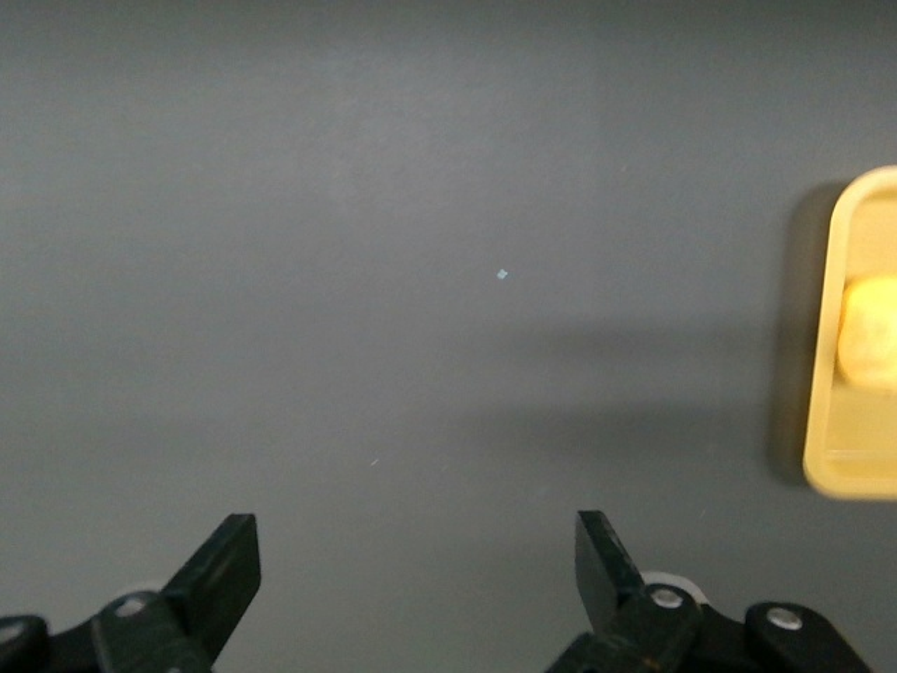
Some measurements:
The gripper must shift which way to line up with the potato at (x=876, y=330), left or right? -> Right.
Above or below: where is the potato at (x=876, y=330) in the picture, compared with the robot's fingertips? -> Above.
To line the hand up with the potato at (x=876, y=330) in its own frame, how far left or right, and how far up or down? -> 12.8 inches right / 2.0 inches up.
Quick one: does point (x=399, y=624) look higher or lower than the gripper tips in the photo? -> Lower.
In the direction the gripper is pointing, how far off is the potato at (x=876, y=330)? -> 9.5 inches.
